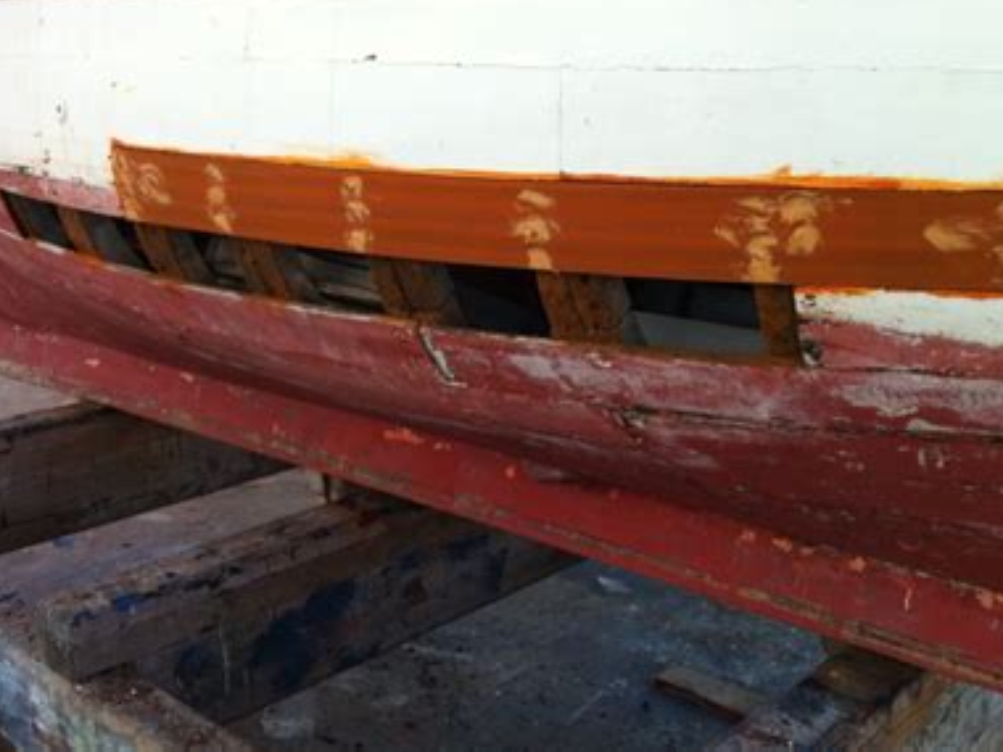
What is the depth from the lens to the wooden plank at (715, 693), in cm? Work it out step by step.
Opposite edges: (660, 670), (755, 712)
Real size across the view ~ 22.7 cm
Size in pixels = sqrt((755 - 660)**2 + (712 - 670)**2) = 104 px
Focal length ~ 1170 px
Distance = focal length * real size / size in pixels = 1170 * 22.7 / 104 = 255.4 cm
